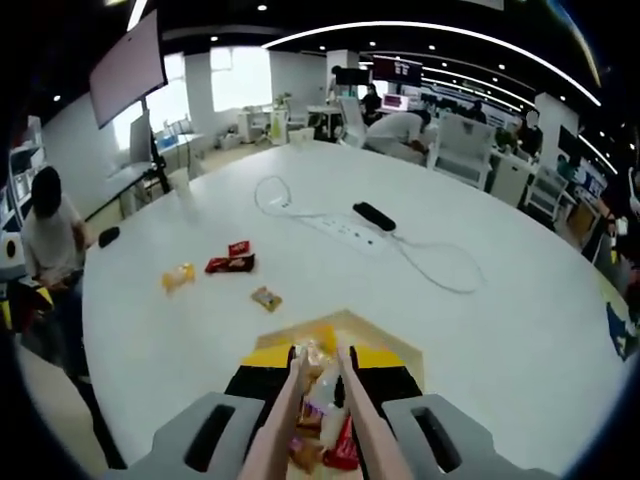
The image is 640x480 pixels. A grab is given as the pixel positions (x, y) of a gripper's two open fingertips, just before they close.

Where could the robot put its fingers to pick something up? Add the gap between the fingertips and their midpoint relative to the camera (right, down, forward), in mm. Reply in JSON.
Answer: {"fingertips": [[236, 277], [246, 254]], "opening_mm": 56, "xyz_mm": [-143, 32, 352]}

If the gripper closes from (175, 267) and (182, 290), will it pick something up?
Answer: Yes

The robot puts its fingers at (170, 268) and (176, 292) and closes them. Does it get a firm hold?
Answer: Yes

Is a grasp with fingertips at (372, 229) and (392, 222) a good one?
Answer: Yes

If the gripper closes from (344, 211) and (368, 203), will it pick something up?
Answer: No

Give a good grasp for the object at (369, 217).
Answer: [[359, 225], [384, 212]]

